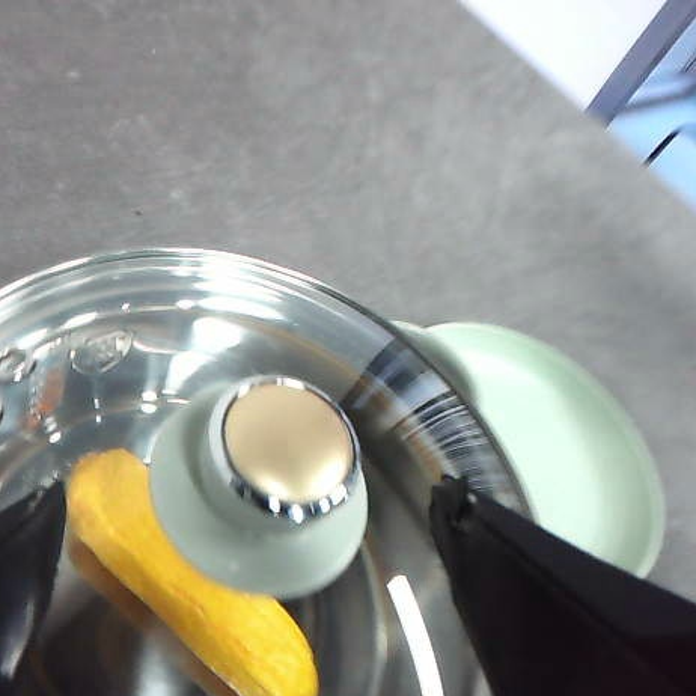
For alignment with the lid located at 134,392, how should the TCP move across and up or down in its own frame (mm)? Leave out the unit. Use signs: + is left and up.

[+56, -56]

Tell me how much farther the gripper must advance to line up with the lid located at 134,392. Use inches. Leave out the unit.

7.4

